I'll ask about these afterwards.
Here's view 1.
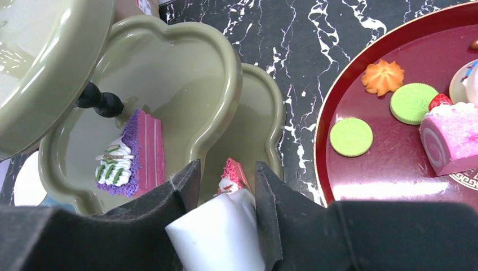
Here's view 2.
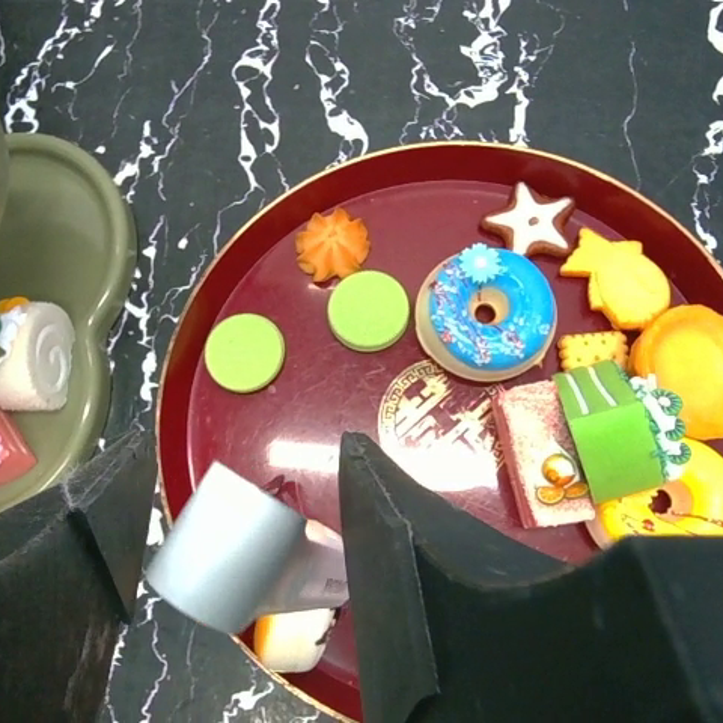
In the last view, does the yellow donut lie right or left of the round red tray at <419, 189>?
right
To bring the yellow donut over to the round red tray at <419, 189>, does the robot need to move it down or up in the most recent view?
up
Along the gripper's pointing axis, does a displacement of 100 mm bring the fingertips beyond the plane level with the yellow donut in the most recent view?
Yes
